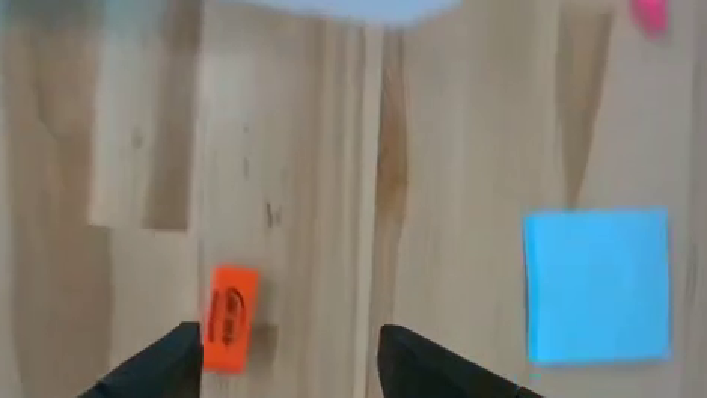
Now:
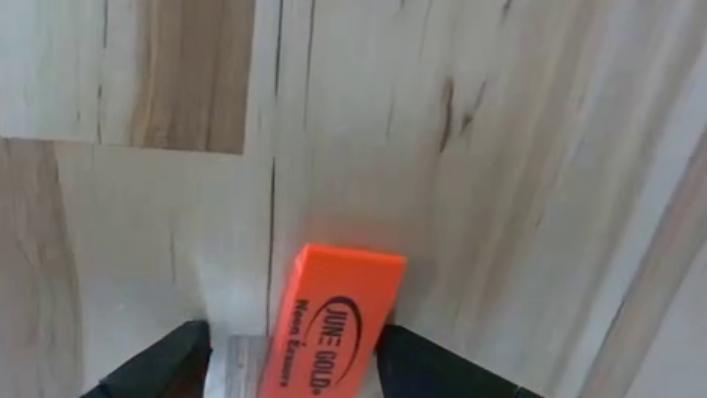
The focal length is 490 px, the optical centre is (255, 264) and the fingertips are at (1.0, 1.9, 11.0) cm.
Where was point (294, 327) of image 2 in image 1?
[213, 308]
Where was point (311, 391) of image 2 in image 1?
[224, 345]
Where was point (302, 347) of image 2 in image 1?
[217, 319]
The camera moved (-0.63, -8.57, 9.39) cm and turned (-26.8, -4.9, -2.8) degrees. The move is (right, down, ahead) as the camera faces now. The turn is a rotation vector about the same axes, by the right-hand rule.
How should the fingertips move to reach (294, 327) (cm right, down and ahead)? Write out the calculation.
In image 1: (213, 308)
Lens distortion: small
Corrected for the turn = (213, 308) rotated by (26.8, 4.9, 2.8) degrees = (258, 68)
Shift in y = 68 − 327 = -259 px
Pixels from centre = 68 − 264 = -196 px
Depth = (focal length × move down − pixels from centre × move ahead) ÷ shift = (490 × (-8.57) − (-196) × 9.39) ÷ (-259) = (-4199.3 − (-1840.44)) ÷ (-259) = -2358.86 ÷ (-259) = 9.1 cm
Right of the camera = (x − centre x) × depth ÷ focal length = (294 − 255) × 9.1 ÷ 490 = 0.7 cm
Down from the camera = (y − centre y) × depth ÷ focal length = (327 − 264) × 9.1 ÷ 490 = 1.2 cm
Offset = (right, down, depth) − fingertips = (0.7, 1.2, 9.1) − (1.0, 1.9, 11.0) = (-0.3, -0.7, -1.9) cm
Is that point where the fingertips would close? maybe
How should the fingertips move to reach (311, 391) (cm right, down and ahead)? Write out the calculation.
In image 1: (224, 345)
Lens distortion: small
Corrected for the turn = (224, 345) rotated by (26.8, 4.9, 2.8) degrees = (268, 110)
Shift in y = 110 − 391 = -281 px
Pixels from centre = 110 − 264 = -154 px
Depth = (focal length × move down − pixels from centre × move ahead) ÷ shift = (490 × (-8.57) − (-154) × 9.39) ÷ (-281) = (-4199.3 − (-1446.06)) ÷ (-281) = -2753.24 ÷ (-281) = 9.8 cm
Right of the camera = (x − centre x) × depth ÷ focal length = (311 − 255) × 9.8 ÷ 490 = 1.1 cm
Down from the camera = (y − centre y) × depth ÷ focal length = (391 − 264) × 9.8 ÷ 490 = 2.5 cm
Offset = (right, down, depth) − fingertips = (1.1, 2.5, 9.8) − (1.0, 1.9, 11.0) = (0.1, 0.6, -1.2) cm
Is that point where the fingertips would close? yes
